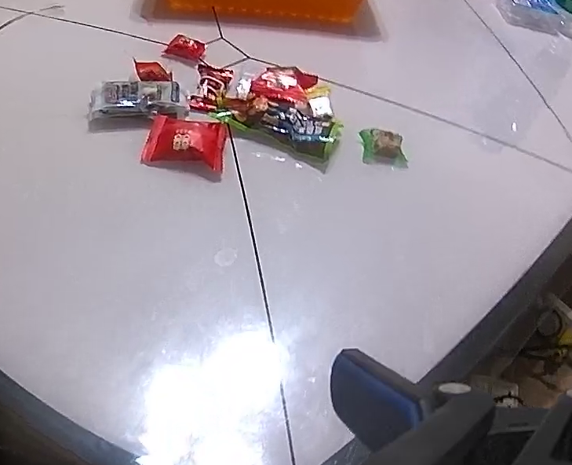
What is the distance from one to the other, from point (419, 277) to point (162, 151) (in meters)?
0.231

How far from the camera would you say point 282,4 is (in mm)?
640

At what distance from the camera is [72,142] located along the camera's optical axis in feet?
1.576

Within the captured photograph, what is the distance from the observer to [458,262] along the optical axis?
0.466 m

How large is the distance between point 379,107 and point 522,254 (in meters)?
0.202

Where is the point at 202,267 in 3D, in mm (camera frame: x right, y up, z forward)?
(-60, -25, 423)

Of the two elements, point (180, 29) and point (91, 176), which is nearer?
point (91, 176)

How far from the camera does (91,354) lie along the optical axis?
1.197 feet

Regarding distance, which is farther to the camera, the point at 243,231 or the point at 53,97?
the point at 53,97

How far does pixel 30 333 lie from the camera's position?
1.195ft

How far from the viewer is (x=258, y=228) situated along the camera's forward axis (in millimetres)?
453

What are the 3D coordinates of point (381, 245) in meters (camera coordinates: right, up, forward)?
(0.077, -0.010, 0.464)

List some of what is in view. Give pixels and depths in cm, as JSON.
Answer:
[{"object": "table", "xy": [50, 159], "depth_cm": 46.4}, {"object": "red packet", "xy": [183, 142], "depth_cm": 46.6}, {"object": "small green packet", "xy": [381, 144], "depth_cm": 51.5}]

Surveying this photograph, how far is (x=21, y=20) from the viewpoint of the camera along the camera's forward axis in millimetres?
591

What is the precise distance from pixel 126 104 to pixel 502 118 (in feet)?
1.293

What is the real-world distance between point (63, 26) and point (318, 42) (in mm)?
287

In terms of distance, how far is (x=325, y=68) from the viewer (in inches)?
23.75

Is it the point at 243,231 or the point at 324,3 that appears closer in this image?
the point at 243,231
